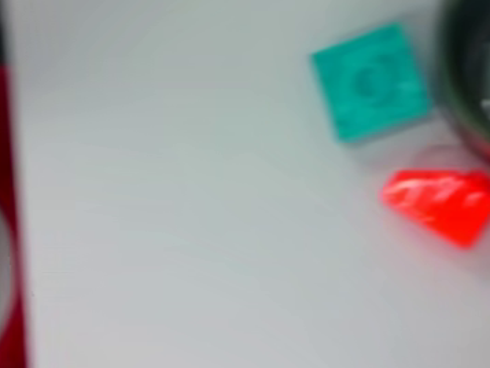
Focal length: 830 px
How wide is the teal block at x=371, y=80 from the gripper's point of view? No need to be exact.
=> 3 cm
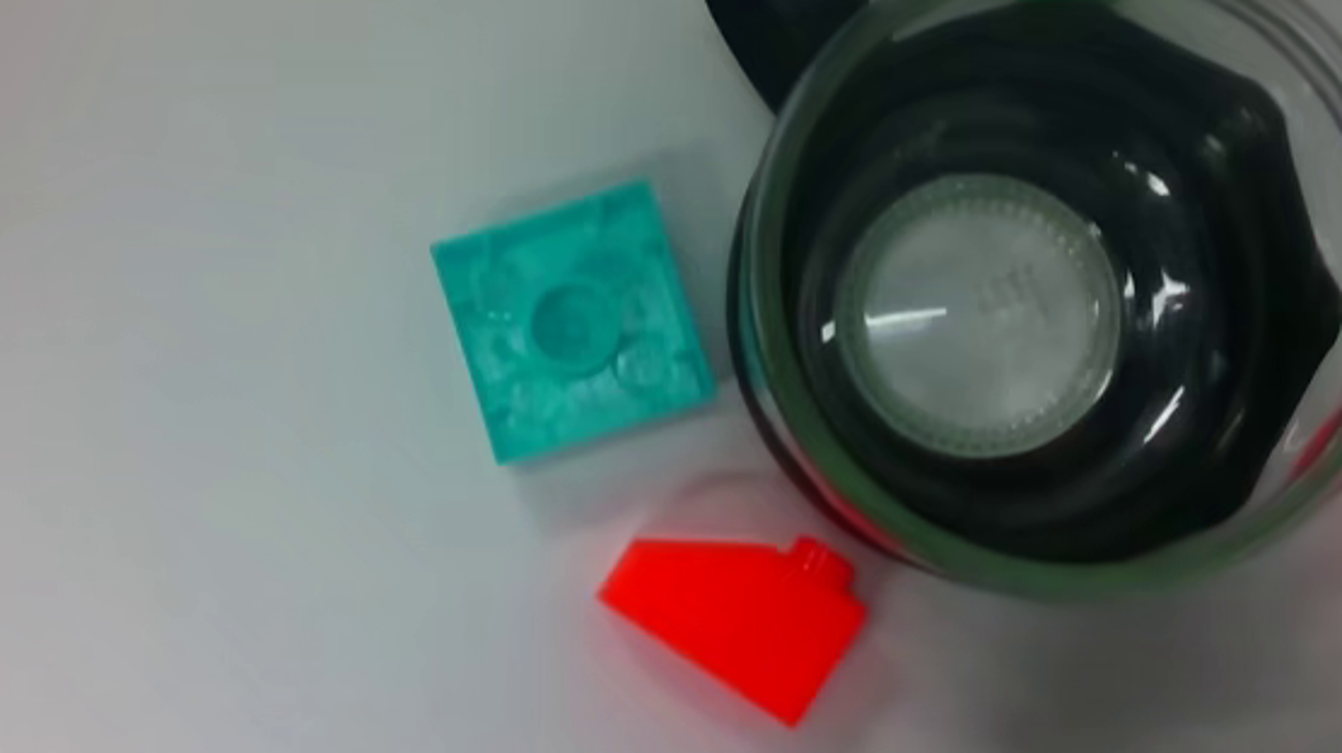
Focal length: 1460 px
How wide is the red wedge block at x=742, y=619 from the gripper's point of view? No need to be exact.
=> 2 cm
